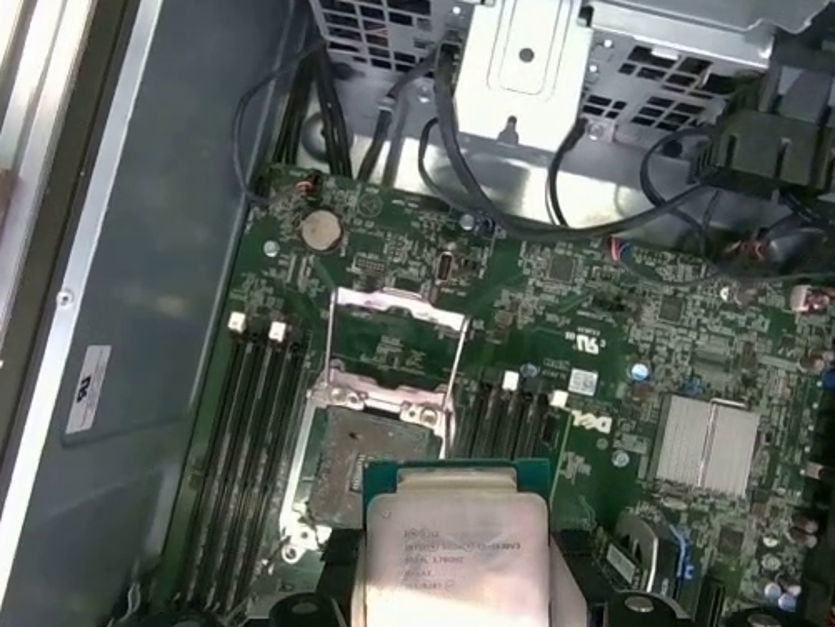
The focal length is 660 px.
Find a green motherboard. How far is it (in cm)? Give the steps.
Pixel: (667, 396)
Endpoints: (206, 383), (800, 508)
Apparent size = √((800 − 206)² + (508 − 383)²) = 607 px
Actual size ≈ 30.2 cm
Distance from the camera = focal length × actual size / apparent size = 660 × 30.2 / 607 = 32.8 cm
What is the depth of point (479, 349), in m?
0.33
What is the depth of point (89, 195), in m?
0.19
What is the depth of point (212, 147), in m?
0.28
